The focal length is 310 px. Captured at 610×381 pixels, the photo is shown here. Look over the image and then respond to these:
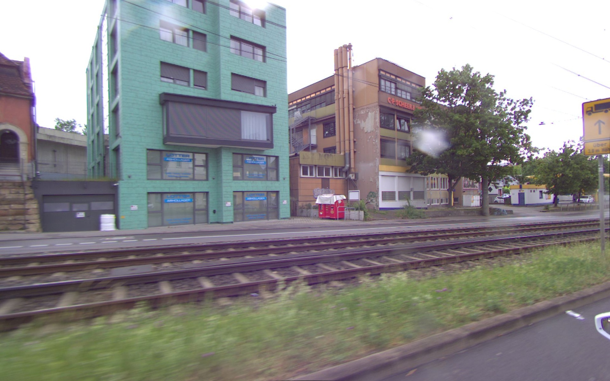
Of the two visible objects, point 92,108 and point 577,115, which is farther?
point 92,108

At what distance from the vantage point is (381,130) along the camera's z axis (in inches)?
1335

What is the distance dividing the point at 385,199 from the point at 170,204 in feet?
71.0

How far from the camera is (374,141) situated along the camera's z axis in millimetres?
33496

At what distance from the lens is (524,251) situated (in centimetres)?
779

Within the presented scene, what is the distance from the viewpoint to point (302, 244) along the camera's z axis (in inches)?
364

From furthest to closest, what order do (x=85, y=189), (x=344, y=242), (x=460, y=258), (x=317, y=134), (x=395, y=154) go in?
(x=317, y=134)
(x=395, y=154)
(x=85, y=189)
(x=344, y=242)
(x=460, y=258)

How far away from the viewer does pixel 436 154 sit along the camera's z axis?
102 feet

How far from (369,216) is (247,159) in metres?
10.9

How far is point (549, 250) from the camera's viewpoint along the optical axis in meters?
6.85

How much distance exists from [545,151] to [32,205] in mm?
55810

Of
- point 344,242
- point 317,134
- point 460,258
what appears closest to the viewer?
point 460,258

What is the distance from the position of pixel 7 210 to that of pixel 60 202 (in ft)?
9.40

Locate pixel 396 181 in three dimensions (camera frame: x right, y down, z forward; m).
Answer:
(10.13, -1.27, 35.73)

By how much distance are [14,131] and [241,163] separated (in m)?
15.8

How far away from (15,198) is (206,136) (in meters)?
11.2

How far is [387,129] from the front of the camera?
114 ft

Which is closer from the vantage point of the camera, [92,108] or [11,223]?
[11,223]

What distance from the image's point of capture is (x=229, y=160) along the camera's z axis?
24514mm

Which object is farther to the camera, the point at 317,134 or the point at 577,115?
the point at 317,134

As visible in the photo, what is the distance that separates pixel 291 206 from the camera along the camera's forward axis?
32.4 metres

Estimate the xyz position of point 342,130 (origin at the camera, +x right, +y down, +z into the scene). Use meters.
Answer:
(4.10, -6.86, 36.19)

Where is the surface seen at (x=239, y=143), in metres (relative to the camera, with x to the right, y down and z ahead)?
(-5.26, -3.69, 24.37)
